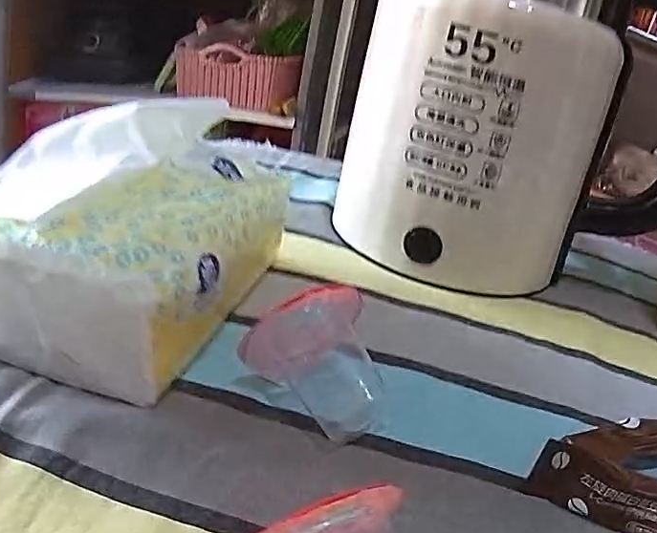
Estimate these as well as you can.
how far is it the surface at <377, 188> to the surface at <14, 55>
I need it in mm. Roughly is fine.
1169
Estimate the distance from the camera to the surface at <572, 68>. I need it in mm. Roughly is fine.
264
I'd like to know which is nearer the camera: the surface at <642, 5> or the surface at <54, 13>.
surface at <642, 5>
whats closer to the camera the surface at <377, 188> or the surface at <7, 89>
surface at <377, 188>
I'm trying to figure out if the surface at <120, 343> or the surface at <14, 55> is closer to the camera. Which?
surface at <120, 343>
Measure the surface at <7, 89> to the surface at <642, 5>, straight line. I need it in mm. Roughly is fine.
1254
